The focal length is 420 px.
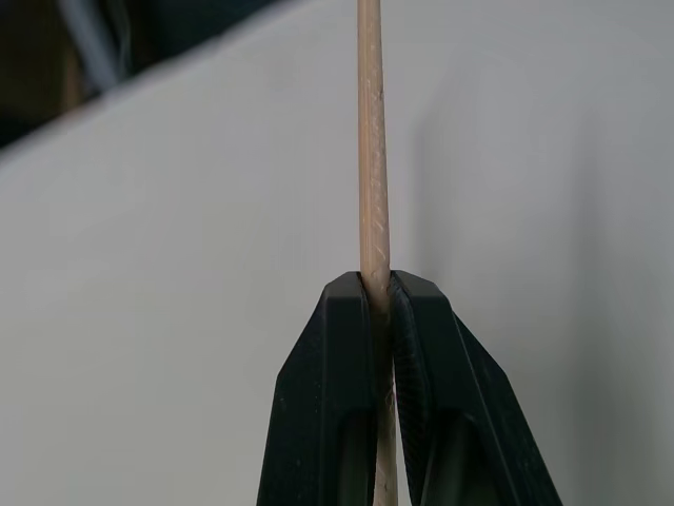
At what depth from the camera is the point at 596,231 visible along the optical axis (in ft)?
0.58

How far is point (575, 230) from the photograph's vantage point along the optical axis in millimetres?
177

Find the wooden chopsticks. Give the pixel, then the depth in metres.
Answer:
[369,158], 0.096 metres

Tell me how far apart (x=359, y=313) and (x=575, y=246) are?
5.52 inches

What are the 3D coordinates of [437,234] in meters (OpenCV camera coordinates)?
(0.043, -0.008, 0.178)

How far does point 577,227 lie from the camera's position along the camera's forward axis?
17.9cm

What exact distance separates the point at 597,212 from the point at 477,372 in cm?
15.6

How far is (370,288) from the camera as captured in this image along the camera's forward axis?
3.41 inches

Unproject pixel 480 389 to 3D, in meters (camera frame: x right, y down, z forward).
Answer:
(0.021, 0.020, 0.062)

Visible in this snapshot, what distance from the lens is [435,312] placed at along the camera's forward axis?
0.234 ft

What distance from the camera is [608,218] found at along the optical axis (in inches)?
7.12

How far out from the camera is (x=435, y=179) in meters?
0.20

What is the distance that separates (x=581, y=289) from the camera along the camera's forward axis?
6.32 inches

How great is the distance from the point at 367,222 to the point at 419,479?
0.05m
